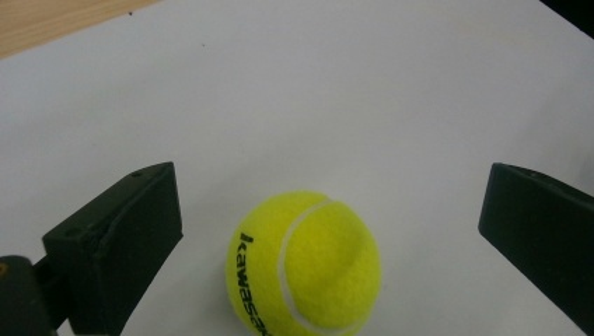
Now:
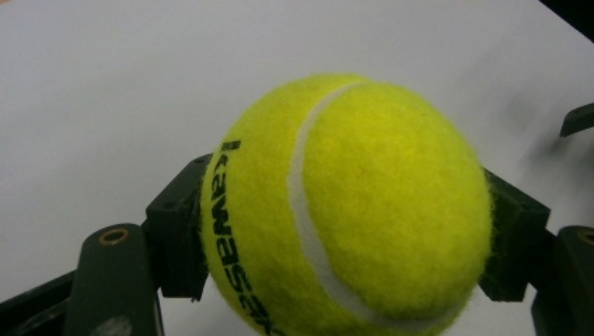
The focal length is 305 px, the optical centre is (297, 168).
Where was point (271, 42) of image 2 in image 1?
[300, 102]
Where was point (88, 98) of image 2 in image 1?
[78, 187]
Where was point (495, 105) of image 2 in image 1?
[563, 169]
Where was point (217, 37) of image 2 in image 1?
[237, 98]
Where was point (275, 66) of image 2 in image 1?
[306, 133]
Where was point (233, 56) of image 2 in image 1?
[256, 122]
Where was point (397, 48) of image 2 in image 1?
[444, 103]
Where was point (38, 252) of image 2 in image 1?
out of view
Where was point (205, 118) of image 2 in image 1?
[223, 207]
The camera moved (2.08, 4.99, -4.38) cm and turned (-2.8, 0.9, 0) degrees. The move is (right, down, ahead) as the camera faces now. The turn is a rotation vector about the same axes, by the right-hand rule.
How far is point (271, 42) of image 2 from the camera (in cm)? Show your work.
In image 1: (300, 102)
Lens distortion: small
Corrected for the turn = (300, 102) rotated by (2.8, -0.9, 0) degrees = (295, 86)
Parallax in y = 86 − 42 = 44 px
Pixels from centre = 86 − 168 = -82 px
Depth = (focal length × move down − pixels from centre × move ahead) ÷ parallax = (305 × 4.99 − (-82) × (-4.38)) ÷ 44 = (1521.95 − 359.16) ÷ 44 = 1162.79 ÷ 44 = 26.4 cm
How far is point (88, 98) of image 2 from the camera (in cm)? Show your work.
In image 1: (78, 187)
Lens distortion: small
Corrected for the turn = (78, 187) rotated by (2.8, -0.9, 0) degrees = (71, 172)
Parallax in y = 172 − 98 = 74 px
Pixels from centre = 172 − 168 = 4 px
Depth = (focal length × move down − pixels from centre × move ahead) ÷ parallax = (305 × 4.99 − 4 × (-4.38)) ÷ 74 = (1521.95 − (-17.52)) ÷ 74 = 1539.47 ÷ 74 = 20.8 cm
